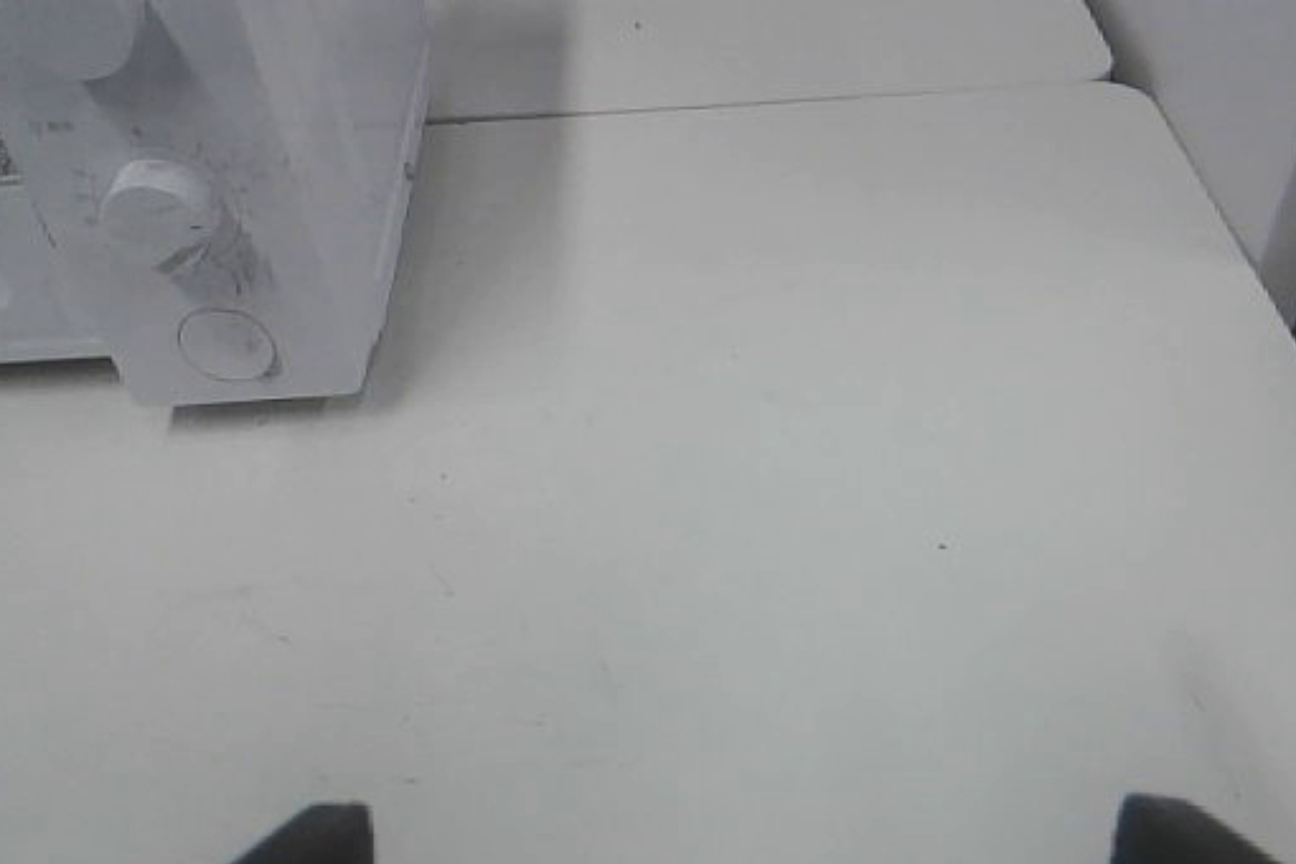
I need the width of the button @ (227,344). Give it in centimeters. About 3.5 cm
